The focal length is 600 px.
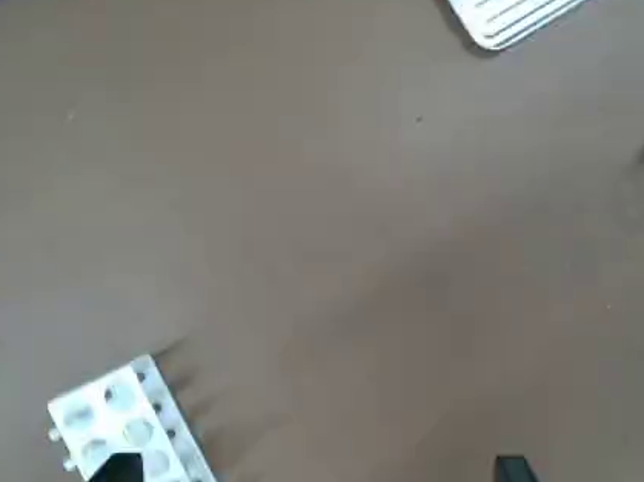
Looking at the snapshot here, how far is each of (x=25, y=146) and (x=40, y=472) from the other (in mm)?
301

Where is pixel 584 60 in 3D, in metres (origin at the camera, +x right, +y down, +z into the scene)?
(0.289, -0.198, 0.648)

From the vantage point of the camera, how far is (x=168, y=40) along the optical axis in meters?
0.595

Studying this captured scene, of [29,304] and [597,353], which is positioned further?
[597,353]

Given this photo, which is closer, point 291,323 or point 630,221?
point 291,323

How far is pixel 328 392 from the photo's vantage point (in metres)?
0.587

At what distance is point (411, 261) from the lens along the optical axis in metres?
0.608

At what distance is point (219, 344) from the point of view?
1.896ft

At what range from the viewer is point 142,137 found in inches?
23.02

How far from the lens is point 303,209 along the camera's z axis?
1.963 feet

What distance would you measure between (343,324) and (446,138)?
221mm

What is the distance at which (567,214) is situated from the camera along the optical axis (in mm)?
633

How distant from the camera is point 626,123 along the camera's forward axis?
64.9 centimetres

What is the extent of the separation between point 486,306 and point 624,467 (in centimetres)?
23.9

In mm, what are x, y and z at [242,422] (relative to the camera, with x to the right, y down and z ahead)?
(-77, 177, 574)

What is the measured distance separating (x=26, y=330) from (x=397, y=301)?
13.83 inches

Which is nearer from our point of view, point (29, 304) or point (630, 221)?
point (29, 304)

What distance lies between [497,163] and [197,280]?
33.1cm

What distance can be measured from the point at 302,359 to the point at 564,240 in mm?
308

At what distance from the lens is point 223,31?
23.70 inches

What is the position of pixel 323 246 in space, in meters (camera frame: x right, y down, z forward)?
(0.002, 0.006, 0.598)
